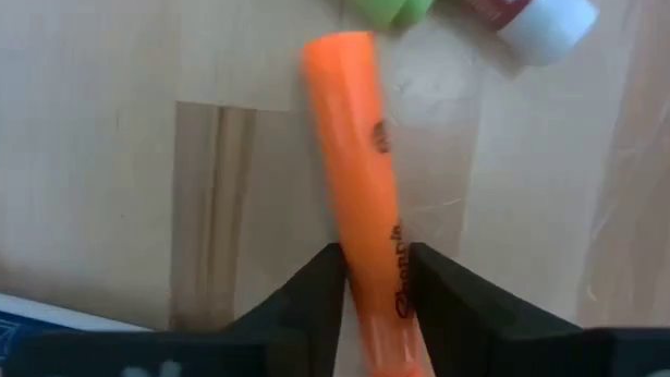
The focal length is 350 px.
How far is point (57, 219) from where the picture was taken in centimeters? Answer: Roughly 8.7 centimetres from the viewpoint.
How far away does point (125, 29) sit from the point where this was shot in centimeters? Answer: Close to 8.0 centimetres.
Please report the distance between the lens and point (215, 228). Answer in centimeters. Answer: I'd estimate 8.9 centimetres.
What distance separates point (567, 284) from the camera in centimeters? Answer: Its depth is about 9.9 centimetres.
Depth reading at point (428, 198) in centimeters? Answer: The camera is 9.2 centimetres from point (428, 198).
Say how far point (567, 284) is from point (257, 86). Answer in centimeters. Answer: Close to 10.0 centimetres.
